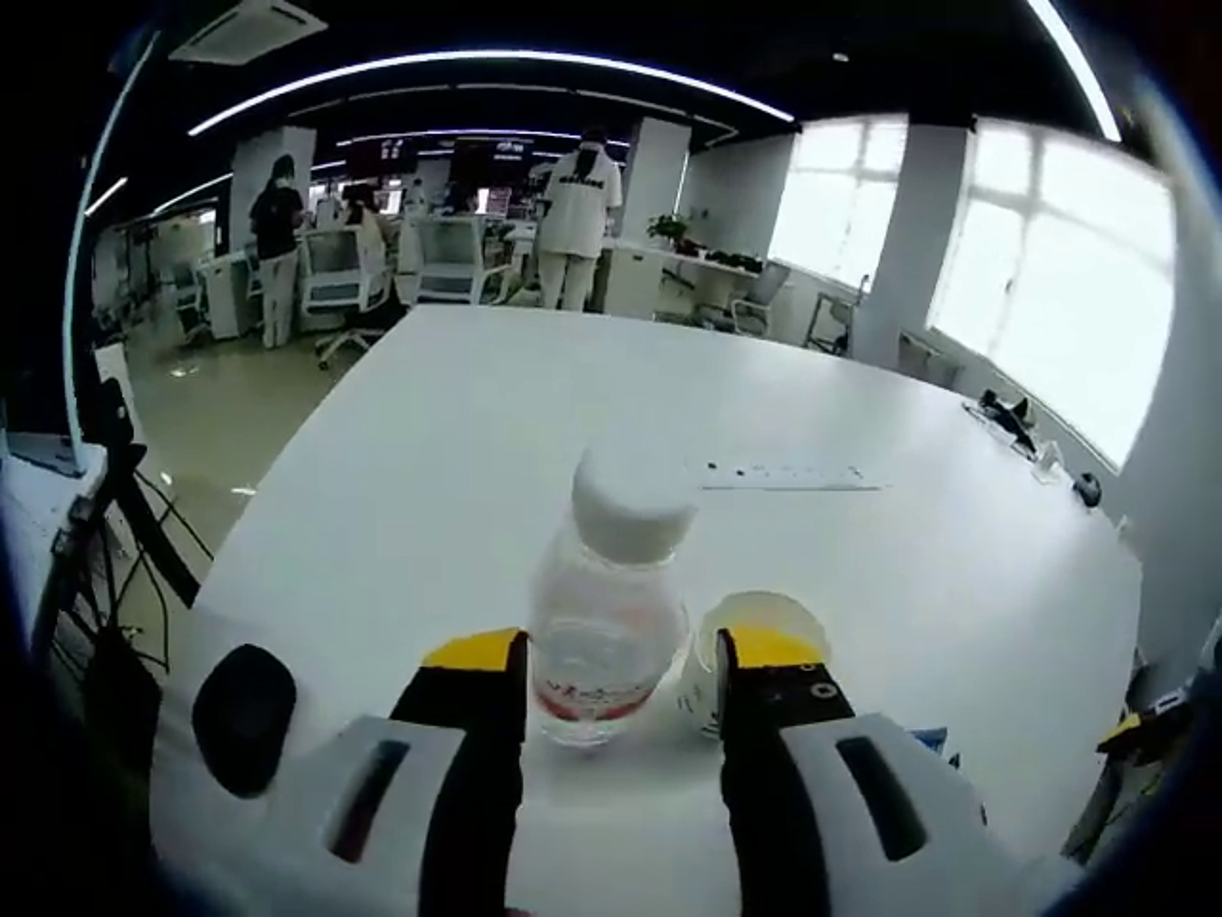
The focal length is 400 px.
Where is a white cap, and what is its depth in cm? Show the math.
Position in the image: (634, 488)
Opposite edges: (573, 502), (695, 502)
Span in the image = 695 − 573 = 122 px
True span ≈ 3.0 cm
Distance = focal length × true span / span in the image = 400 × 3.0 / 122 = 9.8 cm
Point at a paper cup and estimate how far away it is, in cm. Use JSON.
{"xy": [766, 610], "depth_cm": 18.9}
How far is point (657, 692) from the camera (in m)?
0.217
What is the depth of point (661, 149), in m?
4.520
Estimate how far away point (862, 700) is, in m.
0.216
